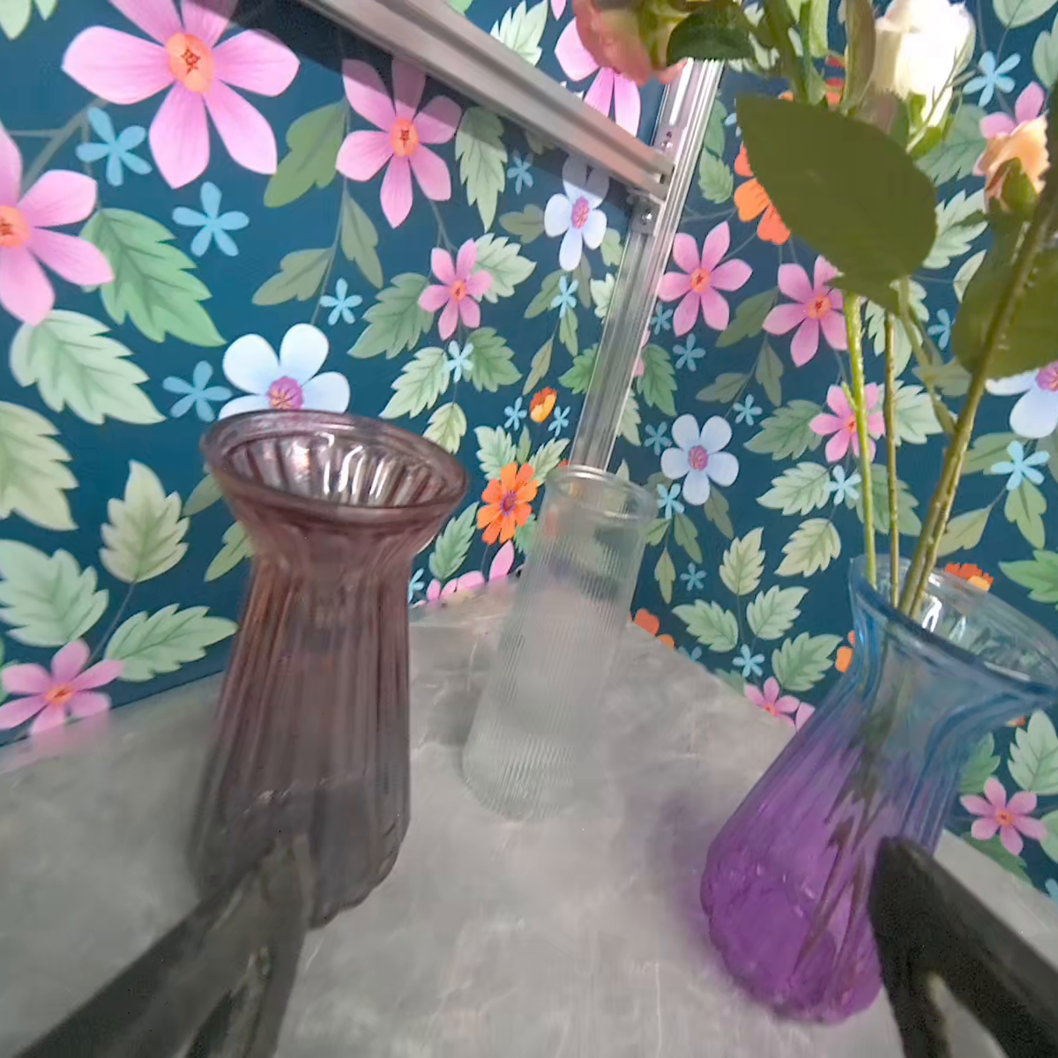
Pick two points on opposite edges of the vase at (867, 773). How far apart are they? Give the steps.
Physical size: about 23.3 cm
Endpoints: (733, 976), (987, 593)
Size in the image = sqrt((987 - 733)^2 + (976 - 593)^2) = 460 px
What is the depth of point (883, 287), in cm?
18.6
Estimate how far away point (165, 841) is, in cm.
30.4
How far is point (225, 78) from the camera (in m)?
0.30
